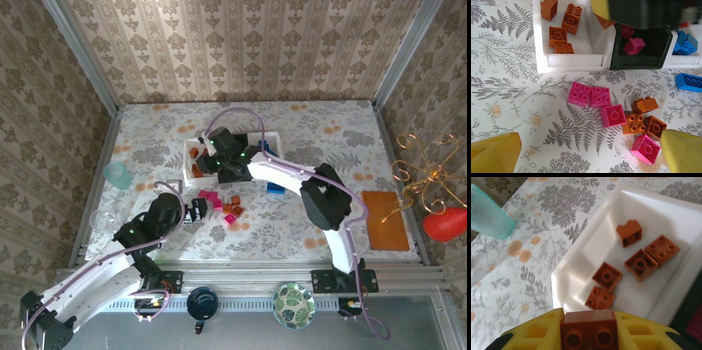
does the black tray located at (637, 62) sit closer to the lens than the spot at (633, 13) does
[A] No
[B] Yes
A
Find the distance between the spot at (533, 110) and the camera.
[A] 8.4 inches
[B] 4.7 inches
A
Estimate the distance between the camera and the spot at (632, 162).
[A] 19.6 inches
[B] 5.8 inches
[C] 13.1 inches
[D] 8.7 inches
D
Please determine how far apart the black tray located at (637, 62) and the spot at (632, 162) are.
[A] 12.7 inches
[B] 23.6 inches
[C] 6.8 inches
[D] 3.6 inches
C
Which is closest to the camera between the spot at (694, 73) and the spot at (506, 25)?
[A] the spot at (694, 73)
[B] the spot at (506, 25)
B
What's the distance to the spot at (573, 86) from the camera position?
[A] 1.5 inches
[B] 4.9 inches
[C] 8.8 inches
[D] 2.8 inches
C
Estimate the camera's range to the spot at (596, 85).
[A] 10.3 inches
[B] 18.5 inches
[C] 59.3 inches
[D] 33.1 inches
A
